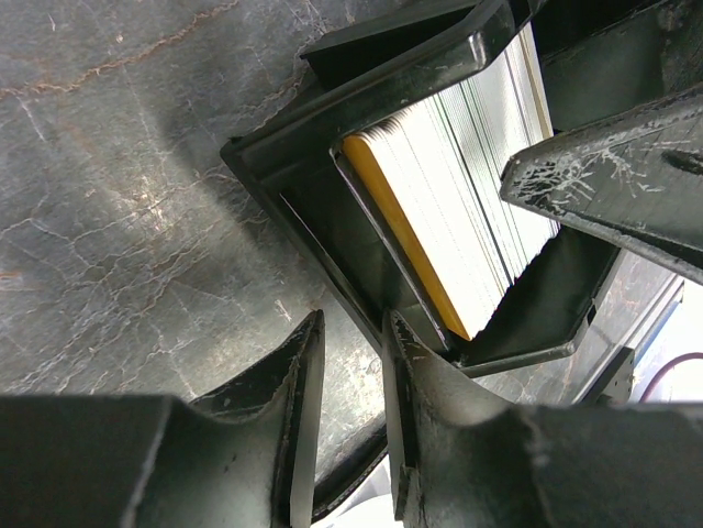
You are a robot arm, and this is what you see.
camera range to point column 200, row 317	14.2 cm.
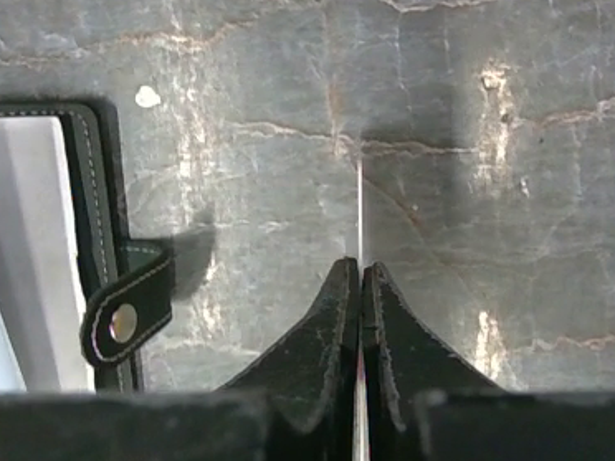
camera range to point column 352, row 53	17.6 cm.
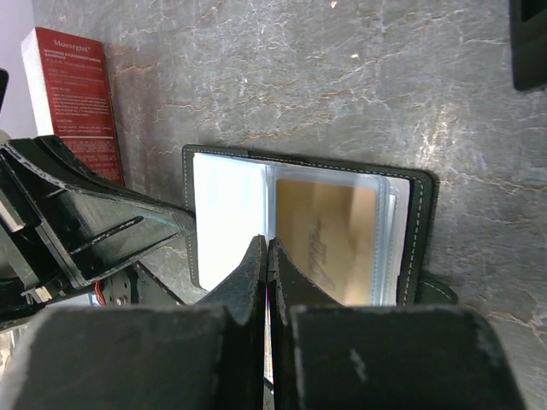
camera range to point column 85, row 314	3.4 cm.
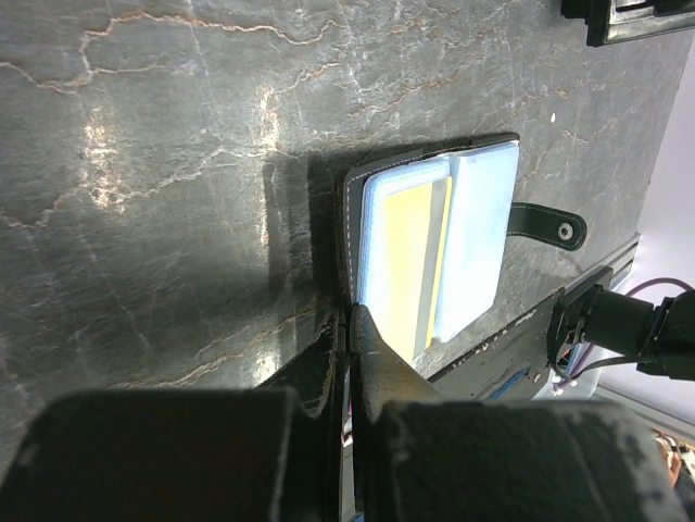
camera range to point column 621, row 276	65.6 cm.
